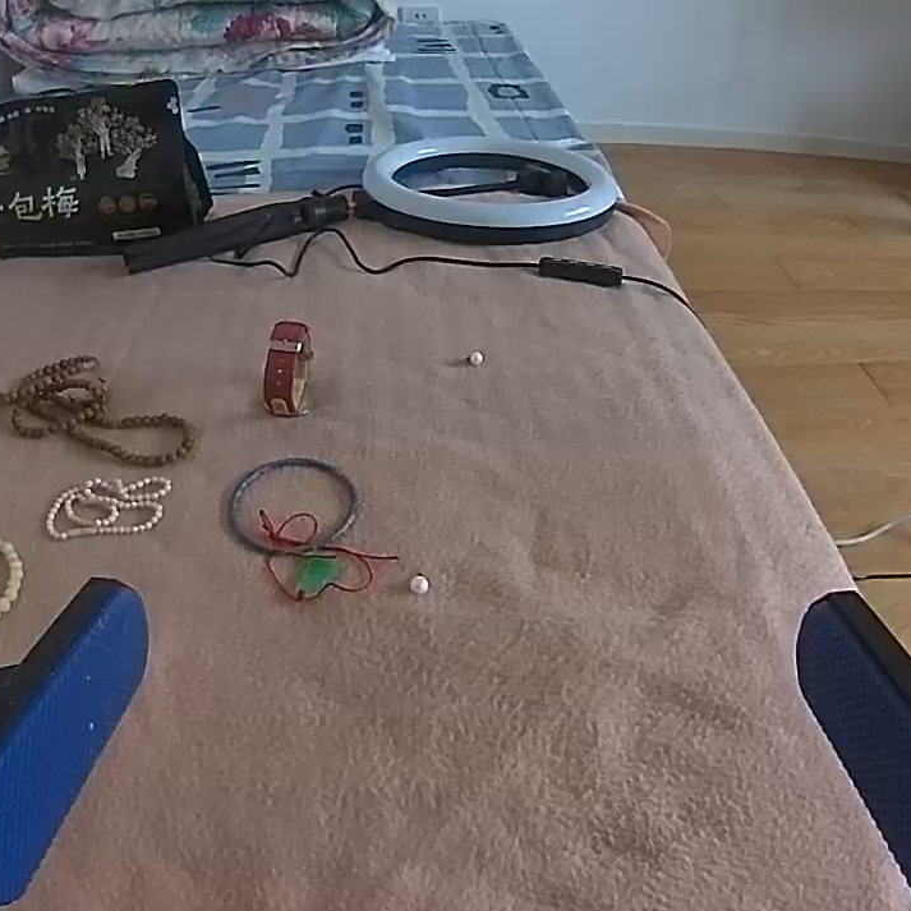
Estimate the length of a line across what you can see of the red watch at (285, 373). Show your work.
Real size ≈ 5.8 cm
Endpoints: (282, 416), (291, 320)
Size in the image = sqrt((291 - 282)^2 + (416 - 320)^2) = 96 px
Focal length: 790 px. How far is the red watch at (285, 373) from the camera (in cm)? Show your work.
Depth = focal length * real size / size in the image = 790 * 5.8 / 96 = 47.7 cm
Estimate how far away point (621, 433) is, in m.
0.48
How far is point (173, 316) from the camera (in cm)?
58.3
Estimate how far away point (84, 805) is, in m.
0.27
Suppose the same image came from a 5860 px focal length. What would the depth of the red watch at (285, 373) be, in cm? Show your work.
Depth = focal length * real size / size in the image = 5860 * 5.8 / 96 = 354.0 cm
